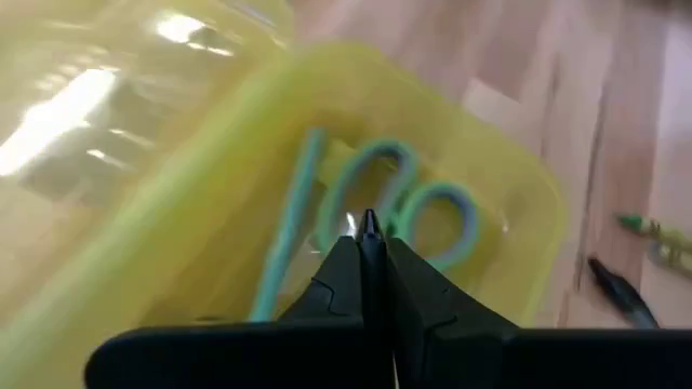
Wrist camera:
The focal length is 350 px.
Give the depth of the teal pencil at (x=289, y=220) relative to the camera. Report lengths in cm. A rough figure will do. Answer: 16 cm
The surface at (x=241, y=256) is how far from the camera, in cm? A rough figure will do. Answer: 16 cm
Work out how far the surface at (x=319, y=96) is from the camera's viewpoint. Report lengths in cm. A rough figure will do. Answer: 18 cm
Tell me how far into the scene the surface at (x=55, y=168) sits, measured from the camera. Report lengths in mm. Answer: 154 mm
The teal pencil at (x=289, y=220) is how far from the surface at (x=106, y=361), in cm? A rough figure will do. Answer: 13 cm
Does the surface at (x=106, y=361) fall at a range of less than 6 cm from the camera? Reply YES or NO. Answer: YES
